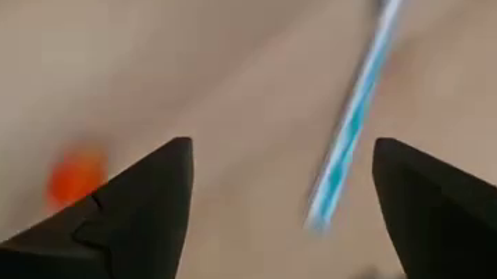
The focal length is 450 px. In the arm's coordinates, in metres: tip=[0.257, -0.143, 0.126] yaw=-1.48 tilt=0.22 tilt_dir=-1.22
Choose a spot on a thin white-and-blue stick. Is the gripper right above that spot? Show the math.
Thin white-and-blue stick: pixel (374, 50)
Spot straight below the gripper: (210, 48)
Error right in the image ≈ 0.089 m
Error up in the image ≈ -0.004 m
Image right, in the arm's axes = (cos(yaw), sin(yaw)) = (cos(-1.48), sin(-1.48)) = (0.091, -0.996)
Image up, in the arm's axes = (-sin(yaw), cos(yaw)) = (0.996, 0.091)
Move = error right · image right + error up · image up = 0.089 · (0.091, -0.996) + (-0.004) · (0.996, 0.091) = (0.004, -0.089) m
Goal = tip + move = (0.257, -0.143) + (0.004, -0.089) = (0.261, -0.232) m
Distance to move = √(0.004² + (-0.089)²) = 0.089 m
Lined up (within 0.02 m)? 0.089 ≥ 0.02, so no
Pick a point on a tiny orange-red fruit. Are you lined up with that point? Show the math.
Tiny orange-red fruit: pixel (74, 181)
Spot straight below the gripper: (210, 48)
Error right in the image ≈ -0.075 m
Error up in the image ≈ -0.067 m
Image right, in the arm's axes = (cos(yaw), sin(yaw)) = (cos(-1.48), sin(-1.48)) = (0.091, -0.996)
Image up, in the arm's axes = (-sin(yaw), cos(yaw)) = (0.996, 0.091)
Move = error right · image right + error up · image up = -0.075 · (0.091, -0.996) + (-0.067) · (0.996, 0.091) = (-0.074, 0.069) m
Goal = tip + move = (0.257, -0.143) + (-0.074, 0.069) = (0.183, -0.074) m
Distance to move = √((-0.074)² + 0.069²) = 0.101 m
Lined up (within 0.02 m)? 0.101 ≥ 0.02, so no
